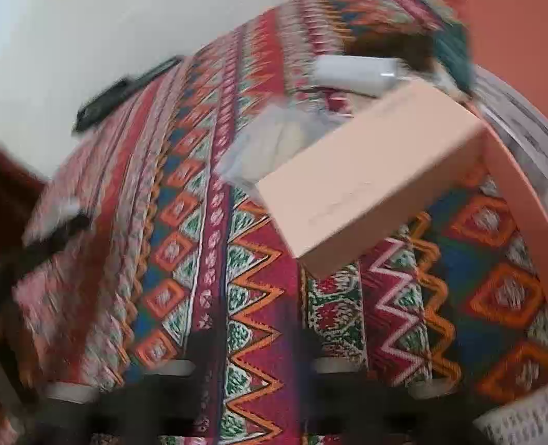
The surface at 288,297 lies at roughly 0.16 m from the camera.
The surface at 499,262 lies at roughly 0.11 m from the camera.
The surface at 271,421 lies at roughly 0.13 m from the camera.
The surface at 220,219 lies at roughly 0.22 m from the camera.
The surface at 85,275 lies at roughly 0.29 m from the camera.
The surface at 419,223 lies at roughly 0.14 m from the camera.
